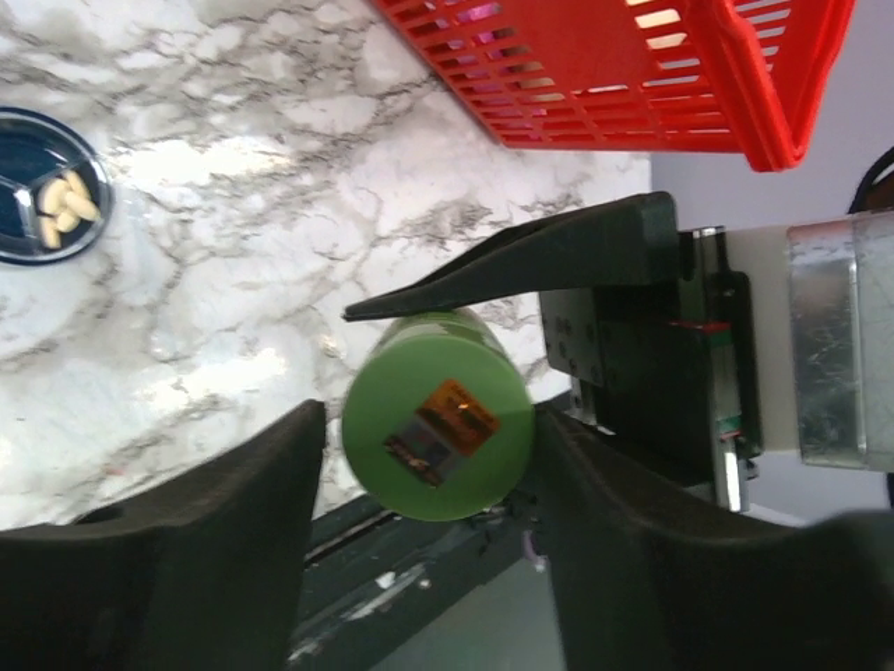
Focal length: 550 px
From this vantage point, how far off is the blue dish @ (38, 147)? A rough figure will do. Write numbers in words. Twenty-seven centimetres
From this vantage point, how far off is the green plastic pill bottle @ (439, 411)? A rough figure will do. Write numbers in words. Fourteen centimetres
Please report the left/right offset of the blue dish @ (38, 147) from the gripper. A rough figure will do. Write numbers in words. Twenty centimetres to the left
